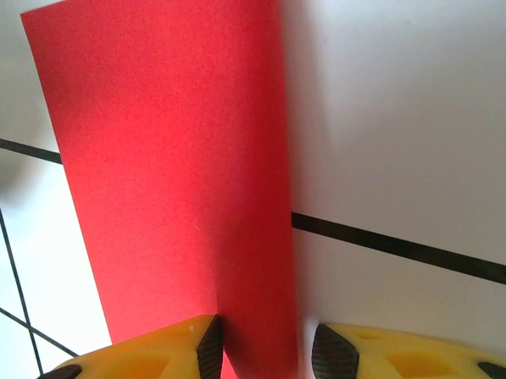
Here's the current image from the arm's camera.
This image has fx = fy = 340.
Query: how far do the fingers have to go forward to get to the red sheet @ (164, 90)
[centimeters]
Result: 1.0 cm
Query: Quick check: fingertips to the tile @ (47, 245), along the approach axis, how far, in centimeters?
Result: 4.1 cm
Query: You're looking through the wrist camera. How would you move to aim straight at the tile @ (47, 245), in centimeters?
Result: 9.0 cm to the left, 0.1 cm up
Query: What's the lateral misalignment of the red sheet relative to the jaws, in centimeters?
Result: 2.6 cm to the left
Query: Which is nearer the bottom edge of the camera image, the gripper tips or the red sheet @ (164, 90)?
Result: the gripper tips
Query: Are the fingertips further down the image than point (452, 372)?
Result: no
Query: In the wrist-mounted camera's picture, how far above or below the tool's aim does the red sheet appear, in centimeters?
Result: 6.2 cm up
